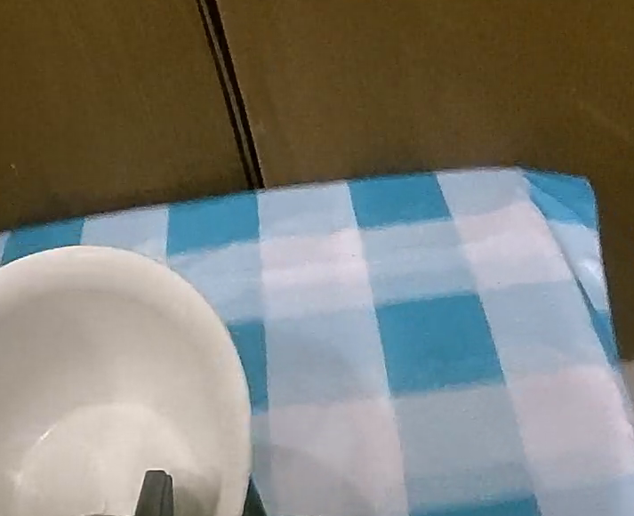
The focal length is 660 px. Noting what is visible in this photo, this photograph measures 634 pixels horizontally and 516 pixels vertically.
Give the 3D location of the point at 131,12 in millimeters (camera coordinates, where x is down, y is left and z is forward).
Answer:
(-131, 92, 321)

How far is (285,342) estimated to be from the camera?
1.038 feet

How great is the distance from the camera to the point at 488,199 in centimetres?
37.7

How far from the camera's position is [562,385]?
286 millimetres

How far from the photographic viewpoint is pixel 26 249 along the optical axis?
1.267 feet

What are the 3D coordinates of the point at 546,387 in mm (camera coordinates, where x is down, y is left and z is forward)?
(56, -106, 286)

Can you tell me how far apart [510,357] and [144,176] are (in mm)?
237

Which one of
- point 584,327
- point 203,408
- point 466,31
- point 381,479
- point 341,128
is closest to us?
point 203,408

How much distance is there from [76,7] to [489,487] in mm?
303

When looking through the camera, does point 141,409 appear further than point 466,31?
No

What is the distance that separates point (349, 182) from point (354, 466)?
186 millimetres

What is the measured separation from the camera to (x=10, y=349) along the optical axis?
0.160 metres

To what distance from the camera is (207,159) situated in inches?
15.34

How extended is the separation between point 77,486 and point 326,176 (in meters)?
0.273

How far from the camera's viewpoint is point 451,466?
10.34 inches

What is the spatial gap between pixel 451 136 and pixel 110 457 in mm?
288

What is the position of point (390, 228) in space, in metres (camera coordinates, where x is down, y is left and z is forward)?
(-0.017, -0.041, 0.367)

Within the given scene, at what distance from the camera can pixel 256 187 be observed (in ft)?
1.339

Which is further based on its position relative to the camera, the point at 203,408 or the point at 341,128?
the point at 341,128

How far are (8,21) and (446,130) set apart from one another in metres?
0.253

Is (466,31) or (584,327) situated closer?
(584,327)

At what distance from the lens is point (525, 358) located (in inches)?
11.75

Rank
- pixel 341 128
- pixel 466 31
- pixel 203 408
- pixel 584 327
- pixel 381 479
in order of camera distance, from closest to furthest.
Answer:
pixel 203 408, pixel 381 479, pixel 584 327, pixel 466 31, pixel 341 128
